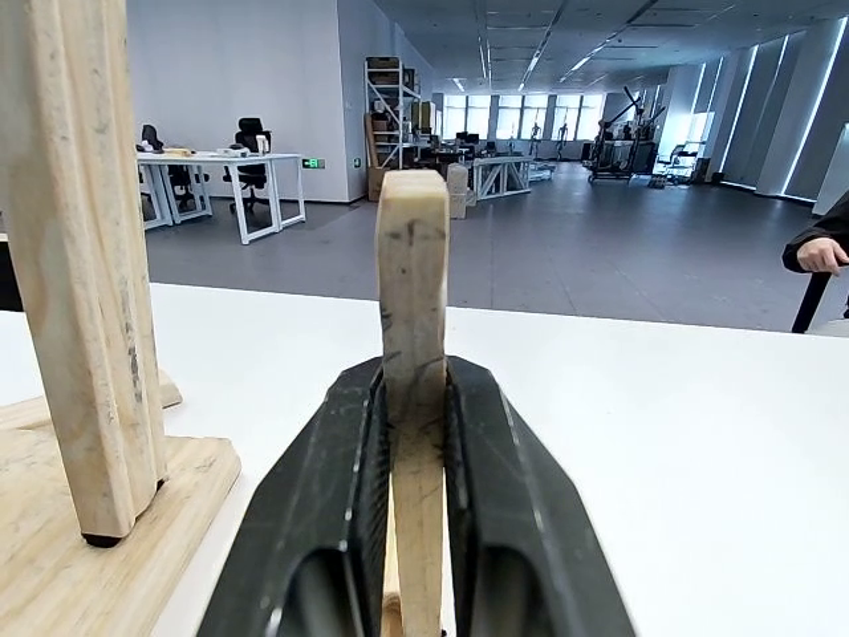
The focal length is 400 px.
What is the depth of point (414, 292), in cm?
7.5
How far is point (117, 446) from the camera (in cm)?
16.5
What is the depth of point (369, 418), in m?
0.075
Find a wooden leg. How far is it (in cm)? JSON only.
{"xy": [414, 199], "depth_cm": 7.2}
